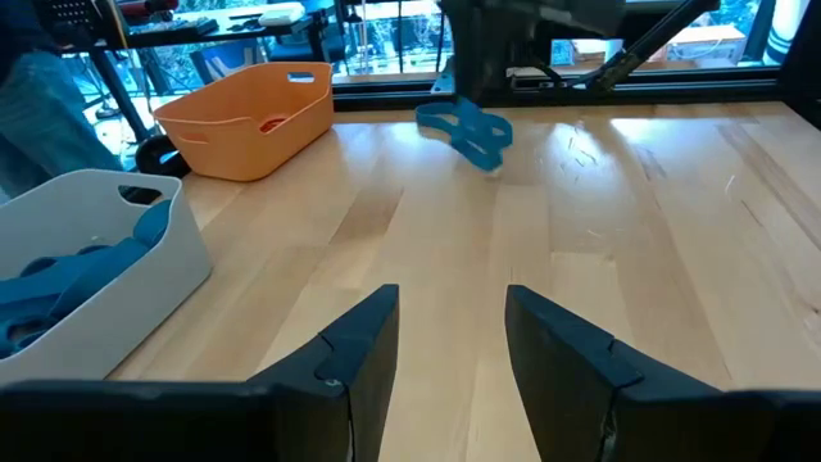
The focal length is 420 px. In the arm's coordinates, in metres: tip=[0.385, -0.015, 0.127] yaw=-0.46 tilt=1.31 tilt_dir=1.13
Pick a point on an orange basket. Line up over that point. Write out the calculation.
Orange basket: pixel (235, 148)
Spot straight below the gripper: below the image
Error right in the image ≈ -0.209 m
Error up in the image ≈ 0.335 m
Image right, in the arm's axes = (cos(yaw), sin(yaw)) = (cos(-0.46), sin(-0.46)) = (0.896, -0.444)
Image up, in the arm's axes = (-sin(yaw), cos(yaw)) = (0.444, 0.896)
Move = error right × image right + error up × image up = -0.209 × (0.896, -0.444) + 0.335 × (0.444, 0.896) = (-0.039, 0.393) m
New position = tip + move = (0.385, -0.015) + (-0.039, 0.393) = (0.346, 0.378) m
Distance to move = √((-0.039)² + 0.393²) = 0.395 m
Lined up before moving (within 0.02 m)? 0.395 ≥ 0.02, so no
